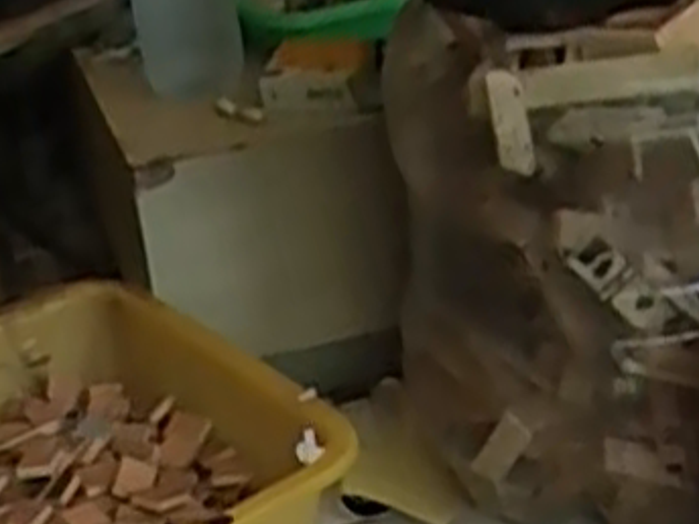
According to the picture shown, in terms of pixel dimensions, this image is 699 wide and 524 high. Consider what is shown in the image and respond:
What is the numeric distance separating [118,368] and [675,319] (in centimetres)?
33.3

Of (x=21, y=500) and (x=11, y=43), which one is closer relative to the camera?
(x=21, y=500)

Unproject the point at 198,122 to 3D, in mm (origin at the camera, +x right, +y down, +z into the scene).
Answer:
(-94, -86, 843)

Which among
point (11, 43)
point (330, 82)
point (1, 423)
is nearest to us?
point (1, 423)

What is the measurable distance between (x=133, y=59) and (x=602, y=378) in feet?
1.45

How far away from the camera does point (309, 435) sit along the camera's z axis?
0.65 metres

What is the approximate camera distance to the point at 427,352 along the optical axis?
807 millimetres

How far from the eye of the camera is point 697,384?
695mm

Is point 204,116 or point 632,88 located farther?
point 204,116

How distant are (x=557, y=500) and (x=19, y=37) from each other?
1.767 ft

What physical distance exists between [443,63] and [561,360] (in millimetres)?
182

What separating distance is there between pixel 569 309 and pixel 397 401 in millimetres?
222

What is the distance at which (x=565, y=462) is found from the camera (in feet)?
2.35

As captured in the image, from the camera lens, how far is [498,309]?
73.1 centimetres

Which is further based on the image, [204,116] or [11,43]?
[11,43]

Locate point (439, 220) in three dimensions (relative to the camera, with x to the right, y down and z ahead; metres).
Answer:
(0.052, -0.024, 0.774)

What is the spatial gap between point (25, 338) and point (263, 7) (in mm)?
334

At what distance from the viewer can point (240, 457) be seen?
73.5cm

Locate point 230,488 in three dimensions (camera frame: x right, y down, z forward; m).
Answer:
(-0.063, 0.119, 0.699)

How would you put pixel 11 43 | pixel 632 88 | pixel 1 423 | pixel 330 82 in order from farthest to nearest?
pixel 11 43 → pixel 330 82 → pixel 1 423 → pixel 632 88

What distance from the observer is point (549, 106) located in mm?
664

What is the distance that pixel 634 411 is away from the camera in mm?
716

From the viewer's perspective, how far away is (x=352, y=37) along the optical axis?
0.91 meters
